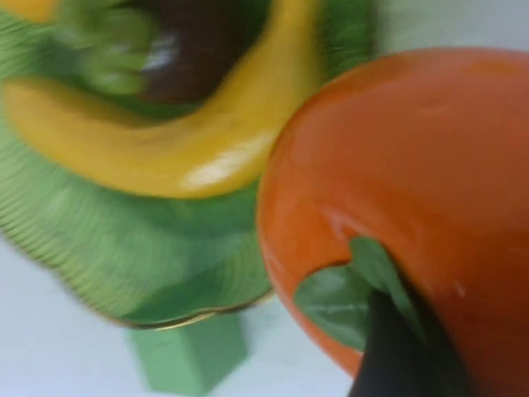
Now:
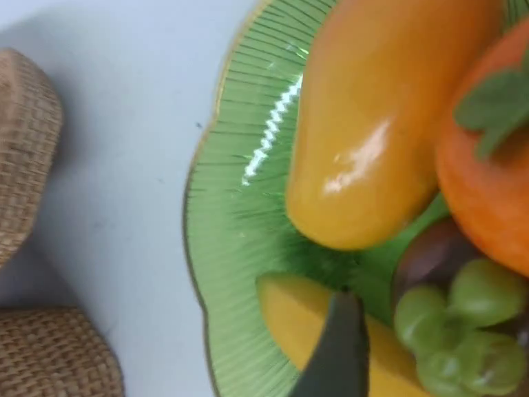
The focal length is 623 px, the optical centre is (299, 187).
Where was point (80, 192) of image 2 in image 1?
out of view
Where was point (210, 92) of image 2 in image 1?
out of view
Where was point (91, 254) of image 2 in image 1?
out of view
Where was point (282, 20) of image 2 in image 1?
out of view
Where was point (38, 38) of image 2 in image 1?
out of view
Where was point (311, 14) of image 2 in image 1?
out of view
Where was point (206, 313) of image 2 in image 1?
out of view
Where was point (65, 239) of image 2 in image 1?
out of view
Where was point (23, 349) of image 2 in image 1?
out of view
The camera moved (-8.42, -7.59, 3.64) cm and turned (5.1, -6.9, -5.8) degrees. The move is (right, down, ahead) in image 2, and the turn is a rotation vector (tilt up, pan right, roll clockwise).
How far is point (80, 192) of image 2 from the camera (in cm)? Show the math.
Same point in image 1: out of view, so can't triangulate
Depth ≈ 42.4 cm
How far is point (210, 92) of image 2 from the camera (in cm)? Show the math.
Same point in image 1: out of view, so can't triangulate
Depth ≈ 33.7 cm
